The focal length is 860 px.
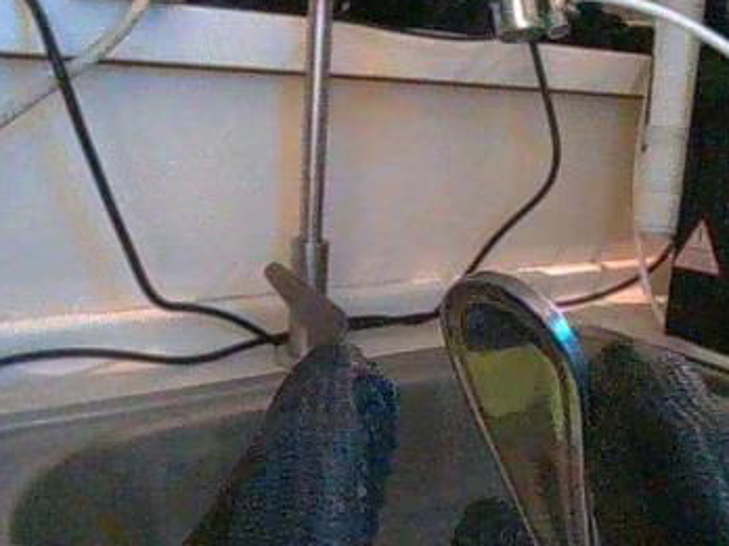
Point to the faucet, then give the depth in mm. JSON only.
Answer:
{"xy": [319, 78], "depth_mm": 557}

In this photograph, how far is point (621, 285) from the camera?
32.02 inches

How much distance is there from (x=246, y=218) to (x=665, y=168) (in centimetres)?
34.7

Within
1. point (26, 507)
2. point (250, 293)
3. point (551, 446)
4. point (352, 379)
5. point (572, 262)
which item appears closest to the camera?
point (352, 379)

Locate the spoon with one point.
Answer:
(522, 434)

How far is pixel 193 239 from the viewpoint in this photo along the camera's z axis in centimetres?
59.9

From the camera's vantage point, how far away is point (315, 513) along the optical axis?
0.07m

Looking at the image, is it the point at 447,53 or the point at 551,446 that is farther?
the point at 447,53

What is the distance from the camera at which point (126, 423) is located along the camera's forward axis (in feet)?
1.63

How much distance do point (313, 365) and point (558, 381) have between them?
1.25 inches

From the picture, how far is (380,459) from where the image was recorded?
86mm

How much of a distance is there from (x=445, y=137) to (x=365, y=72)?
11.3cm

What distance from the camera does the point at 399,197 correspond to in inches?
27.00

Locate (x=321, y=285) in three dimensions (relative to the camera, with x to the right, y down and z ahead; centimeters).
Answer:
(-2.9, 1.0, 58.6)

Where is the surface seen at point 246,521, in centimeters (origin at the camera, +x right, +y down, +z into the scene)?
(-1.0, 2.0, 6.8)

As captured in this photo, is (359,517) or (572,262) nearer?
(359,517)

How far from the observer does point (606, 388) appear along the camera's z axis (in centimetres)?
9.0

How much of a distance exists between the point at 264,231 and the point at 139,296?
10.1cm

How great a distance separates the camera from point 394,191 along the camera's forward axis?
68.3cm
